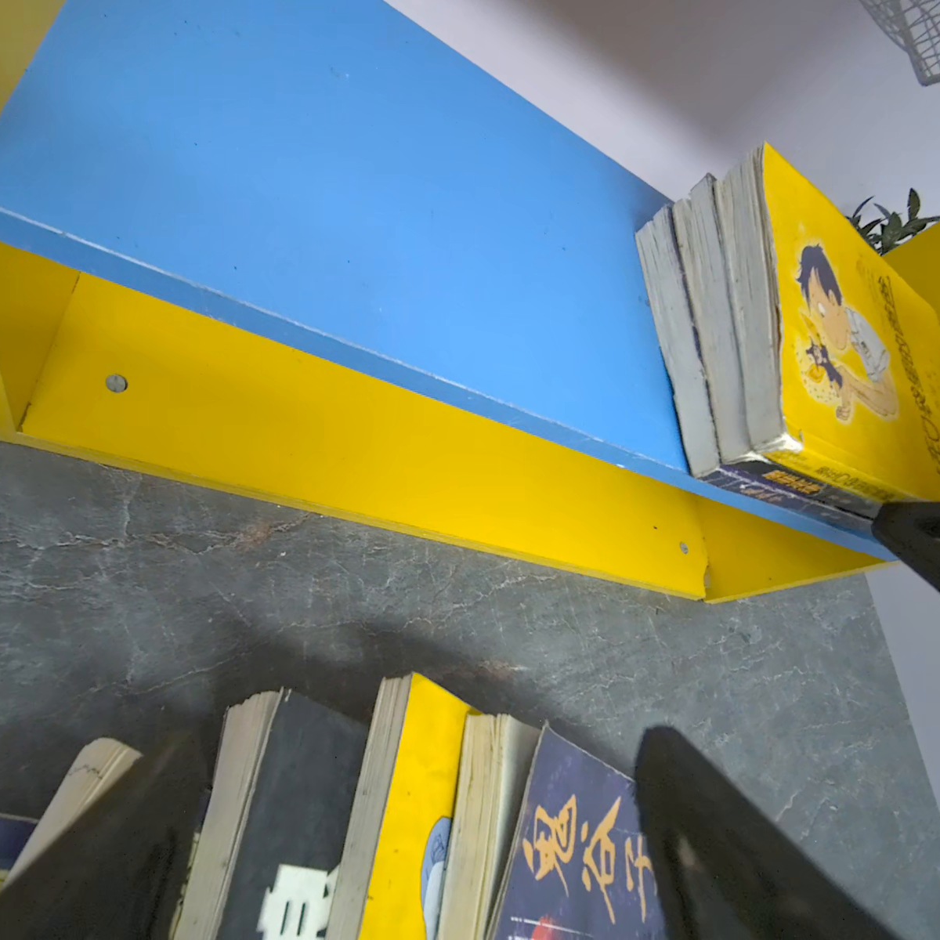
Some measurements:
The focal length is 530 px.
(1) If the photo were cut vertically halfway between the yellow book near (856, 406) and the black book near (261, 883), would the yellow book near (856, 406) be on the right or left piece? Answer in JSON.
Solution: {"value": "right"}
(2) From the camera's perspective, is 'to the left of the black book near (261, 883)' a wrong description of where the yellow book near (856, 406) is? Answer in JSON.
Solution: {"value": "yes"}
